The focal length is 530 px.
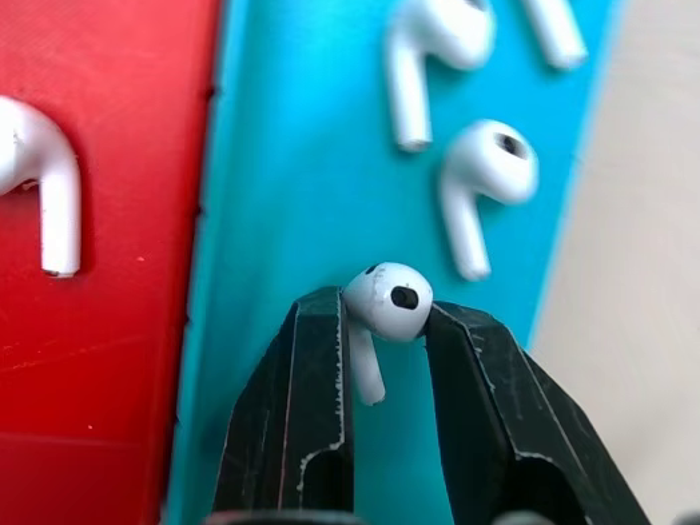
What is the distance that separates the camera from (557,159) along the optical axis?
0.345 ft

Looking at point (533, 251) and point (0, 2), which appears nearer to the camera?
point (0, 2)

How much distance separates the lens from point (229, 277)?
95 mm

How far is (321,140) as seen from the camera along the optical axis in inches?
3.79

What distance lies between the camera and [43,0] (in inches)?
3.23

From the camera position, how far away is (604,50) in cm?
10.4

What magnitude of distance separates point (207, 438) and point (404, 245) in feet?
0.17

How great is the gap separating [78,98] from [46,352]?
0.04 meters

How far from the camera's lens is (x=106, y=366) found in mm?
89

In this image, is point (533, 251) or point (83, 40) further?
point (533, 251)

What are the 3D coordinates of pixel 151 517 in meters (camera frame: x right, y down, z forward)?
(-0.035, 0.045, 0.091)

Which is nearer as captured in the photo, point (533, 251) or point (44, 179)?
point (44, 179)

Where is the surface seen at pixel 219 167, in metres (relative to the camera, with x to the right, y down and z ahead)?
(-0.022, -0.016, 0.090)

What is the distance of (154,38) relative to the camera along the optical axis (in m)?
0.09

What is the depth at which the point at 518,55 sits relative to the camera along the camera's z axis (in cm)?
10.1

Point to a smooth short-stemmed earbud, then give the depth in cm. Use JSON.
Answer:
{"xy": [386, 302], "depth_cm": 9.1}

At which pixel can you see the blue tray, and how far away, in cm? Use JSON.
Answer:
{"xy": [290, 189], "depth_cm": 9.6}

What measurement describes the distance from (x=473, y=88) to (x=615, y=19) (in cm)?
3.2
